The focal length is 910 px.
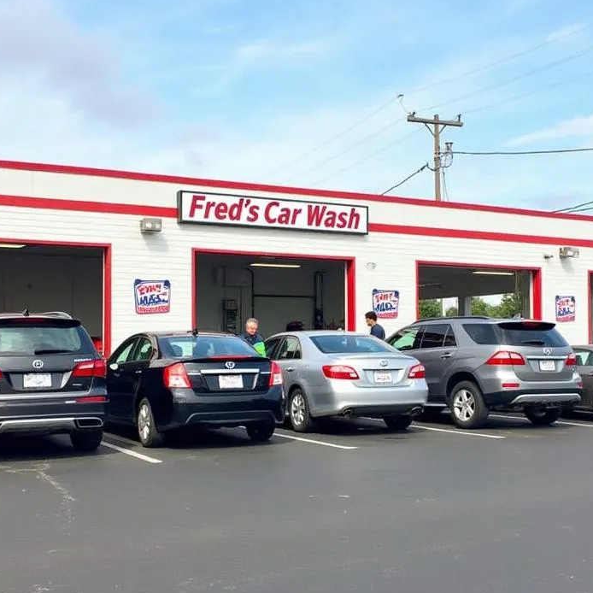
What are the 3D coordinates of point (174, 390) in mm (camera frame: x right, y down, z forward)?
(-1492, 1159, 11234)

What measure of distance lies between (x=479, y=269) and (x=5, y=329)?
1595cm

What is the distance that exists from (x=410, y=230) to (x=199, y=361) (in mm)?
11770

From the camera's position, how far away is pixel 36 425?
10217 millimetres

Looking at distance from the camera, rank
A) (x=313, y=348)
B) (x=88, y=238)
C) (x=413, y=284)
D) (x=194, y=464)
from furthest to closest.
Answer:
(x=413, y=284) > (x=88, y=238) > (x=313, y=348) > (x=194, y=464)

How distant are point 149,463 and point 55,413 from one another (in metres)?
1.20

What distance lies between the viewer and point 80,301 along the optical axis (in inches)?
1106

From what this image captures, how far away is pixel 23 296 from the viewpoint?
2717 cm

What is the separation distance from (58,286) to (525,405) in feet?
58.5

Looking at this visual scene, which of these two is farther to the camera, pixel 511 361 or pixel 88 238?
pixel 88 238

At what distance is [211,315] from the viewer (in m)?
29.4

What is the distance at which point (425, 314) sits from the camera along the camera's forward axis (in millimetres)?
77881

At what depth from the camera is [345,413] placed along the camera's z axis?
1256 cm

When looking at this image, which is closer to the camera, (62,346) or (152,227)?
(62,346)

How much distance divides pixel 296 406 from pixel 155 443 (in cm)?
251

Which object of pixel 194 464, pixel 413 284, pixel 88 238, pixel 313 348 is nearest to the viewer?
pixel 194 464

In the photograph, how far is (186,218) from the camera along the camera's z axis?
19406 mm

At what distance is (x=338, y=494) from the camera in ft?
26.7

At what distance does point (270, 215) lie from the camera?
2038 centimetres

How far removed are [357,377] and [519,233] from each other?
12.6 meters

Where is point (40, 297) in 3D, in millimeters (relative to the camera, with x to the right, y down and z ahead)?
(-7591, 40, 27377)

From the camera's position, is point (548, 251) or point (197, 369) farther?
point (548, 251)

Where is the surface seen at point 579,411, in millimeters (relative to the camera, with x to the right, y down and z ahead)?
(5040, 2044, 16032)
